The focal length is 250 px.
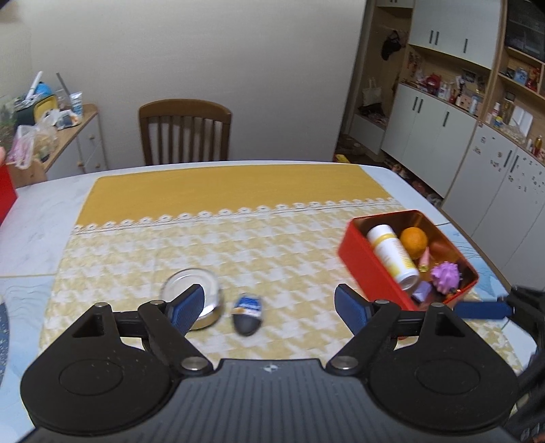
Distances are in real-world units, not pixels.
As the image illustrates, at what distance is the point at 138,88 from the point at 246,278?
1046mm

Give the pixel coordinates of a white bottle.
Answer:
(391, 254)

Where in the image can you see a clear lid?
(208,288)

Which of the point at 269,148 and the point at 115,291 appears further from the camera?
the point at 269,148

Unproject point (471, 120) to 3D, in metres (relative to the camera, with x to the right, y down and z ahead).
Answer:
(1.625, -0.869, 1.443)

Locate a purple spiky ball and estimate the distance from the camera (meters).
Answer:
(445, 276), 0.324 meters

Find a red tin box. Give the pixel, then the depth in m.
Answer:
(368, 272), 0.328 m

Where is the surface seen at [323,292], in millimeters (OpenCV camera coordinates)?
(73, 89, 340)

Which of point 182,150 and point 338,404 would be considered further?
point 182,150

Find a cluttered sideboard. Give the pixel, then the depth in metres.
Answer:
(68, 125), 0.685 metres

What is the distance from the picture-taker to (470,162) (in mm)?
1544

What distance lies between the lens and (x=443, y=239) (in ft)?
1.24

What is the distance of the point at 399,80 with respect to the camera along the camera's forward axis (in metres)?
2.05

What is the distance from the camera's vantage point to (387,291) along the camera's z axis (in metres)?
0.29

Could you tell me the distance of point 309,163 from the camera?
2.120 ft

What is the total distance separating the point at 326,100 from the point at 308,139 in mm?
248

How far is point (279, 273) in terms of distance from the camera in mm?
357

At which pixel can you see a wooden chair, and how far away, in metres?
(185,131), 1.074 metres

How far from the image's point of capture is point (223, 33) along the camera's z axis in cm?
87.0

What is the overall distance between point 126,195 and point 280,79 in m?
0.98

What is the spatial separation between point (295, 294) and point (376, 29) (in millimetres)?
3308

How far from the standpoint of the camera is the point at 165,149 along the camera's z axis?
1117 millimetres

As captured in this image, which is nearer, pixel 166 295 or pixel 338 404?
pixel 338 404
